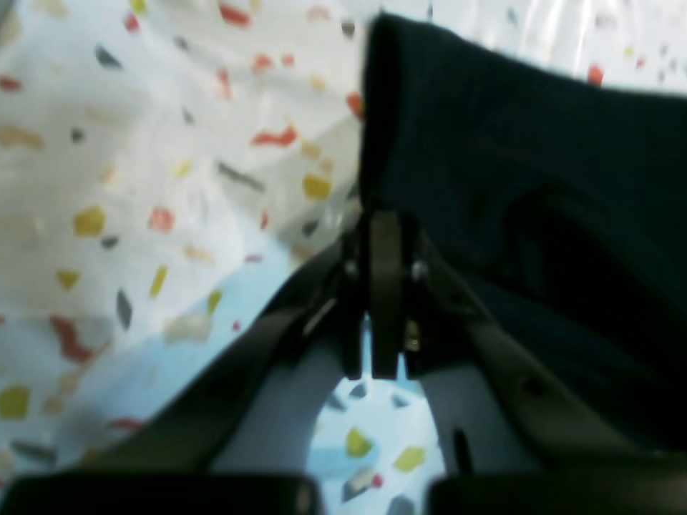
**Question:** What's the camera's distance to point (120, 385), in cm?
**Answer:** 15.7 cm

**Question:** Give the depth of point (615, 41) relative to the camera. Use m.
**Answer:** 0.213 m

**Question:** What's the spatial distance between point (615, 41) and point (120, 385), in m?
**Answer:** 0.306 m

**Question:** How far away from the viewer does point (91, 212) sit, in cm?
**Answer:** 16.1 cm

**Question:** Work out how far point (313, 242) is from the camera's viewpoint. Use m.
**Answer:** 0.175 m

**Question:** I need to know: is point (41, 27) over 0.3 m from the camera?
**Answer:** no

